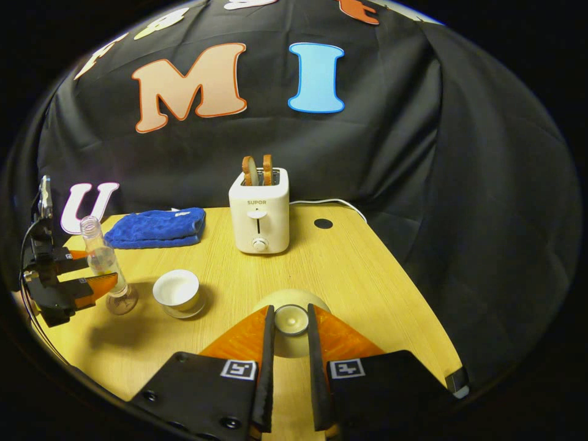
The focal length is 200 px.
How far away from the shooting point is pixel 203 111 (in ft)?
1.560

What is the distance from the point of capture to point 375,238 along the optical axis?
1.708ft

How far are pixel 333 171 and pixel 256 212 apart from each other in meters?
0.338

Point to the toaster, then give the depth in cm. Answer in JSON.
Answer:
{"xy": [259, 211], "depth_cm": 38.6}

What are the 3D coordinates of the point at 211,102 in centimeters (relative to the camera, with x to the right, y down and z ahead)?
(-24.9, -41.2, 46.1)

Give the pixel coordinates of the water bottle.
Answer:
[104, 260]

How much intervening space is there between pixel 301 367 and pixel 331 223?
449 mm

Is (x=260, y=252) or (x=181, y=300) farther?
(x=260, y=252)

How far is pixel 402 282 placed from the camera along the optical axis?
0.372 metres

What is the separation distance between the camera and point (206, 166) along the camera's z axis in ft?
1.957

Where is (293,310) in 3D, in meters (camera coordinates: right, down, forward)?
(0.000, 0.075, 0.130)

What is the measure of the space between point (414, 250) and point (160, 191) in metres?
1.045

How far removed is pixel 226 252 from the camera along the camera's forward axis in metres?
0.462

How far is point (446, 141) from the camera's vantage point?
1.600 feet

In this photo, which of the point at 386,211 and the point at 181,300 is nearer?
the point at 181,300

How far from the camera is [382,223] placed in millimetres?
710

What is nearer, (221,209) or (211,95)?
(211,95)

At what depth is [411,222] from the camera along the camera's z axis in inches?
26.36

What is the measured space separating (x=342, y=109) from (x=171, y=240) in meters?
0.653
